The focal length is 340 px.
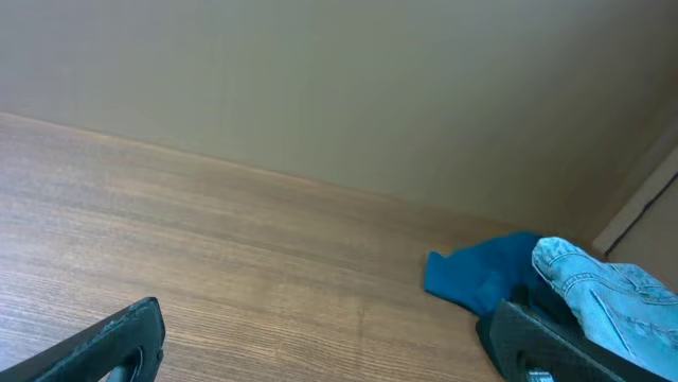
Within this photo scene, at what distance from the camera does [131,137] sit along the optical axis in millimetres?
613

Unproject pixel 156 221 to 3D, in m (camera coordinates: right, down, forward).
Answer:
(-0.222, 0.039, 0.422)

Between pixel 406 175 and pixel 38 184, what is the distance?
543mm

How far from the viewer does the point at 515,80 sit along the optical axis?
0.545 m

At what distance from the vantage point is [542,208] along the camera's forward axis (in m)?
0.647

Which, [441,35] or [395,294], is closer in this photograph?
[395,294]

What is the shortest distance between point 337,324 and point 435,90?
1.309 ft

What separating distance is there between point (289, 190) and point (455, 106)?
1.009 ft

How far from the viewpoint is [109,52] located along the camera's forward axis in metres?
0.549

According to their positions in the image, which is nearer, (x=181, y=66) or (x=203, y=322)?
(x=203, y=322)

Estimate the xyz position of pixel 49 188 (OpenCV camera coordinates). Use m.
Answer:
(-0.364, -0.002, 0.432)

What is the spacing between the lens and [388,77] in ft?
1.810

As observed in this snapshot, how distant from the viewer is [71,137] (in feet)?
1.862

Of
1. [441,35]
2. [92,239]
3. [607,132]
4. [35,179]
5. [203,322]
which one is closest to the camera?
[203,322]

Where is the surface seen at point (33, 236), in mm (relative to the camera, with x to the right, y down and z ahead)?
(-313, 48, 352)

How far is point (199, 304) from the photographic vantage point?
32.4 centimetres

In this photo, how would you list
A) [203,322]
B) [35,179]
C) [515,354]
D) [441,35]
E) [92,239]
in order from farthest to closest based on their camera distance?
1. [441,35]
2. [35,179]
3. [92,239]
4. [203,322]
5. [515,354]

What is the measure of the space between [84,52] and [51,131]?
0.145 metres

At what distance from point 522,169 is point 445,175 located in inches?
5.40

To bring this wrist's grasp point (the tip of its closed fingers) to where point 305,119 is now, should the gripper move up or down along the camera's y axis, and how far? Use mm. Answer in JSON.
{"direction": "up", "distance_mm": 154}

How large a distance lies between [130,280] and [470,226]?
0.524 metres

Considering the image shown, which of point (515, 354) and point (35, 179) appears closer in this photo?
point (515, 354)

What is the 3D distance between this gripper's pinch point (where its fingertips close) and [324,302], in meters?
0.281

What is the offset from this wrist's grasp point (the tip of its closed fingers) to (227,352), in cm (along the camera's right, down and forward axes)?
(-9.1, 10.1, 19.1)

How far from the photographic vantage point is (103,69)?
0.562 m

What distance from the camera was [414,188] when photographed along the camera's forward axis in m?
0.637

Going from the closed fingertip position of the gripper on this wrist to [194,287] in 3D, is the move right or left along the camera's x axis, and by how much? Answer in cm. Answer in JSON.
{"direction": "left", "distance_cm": 14.1}
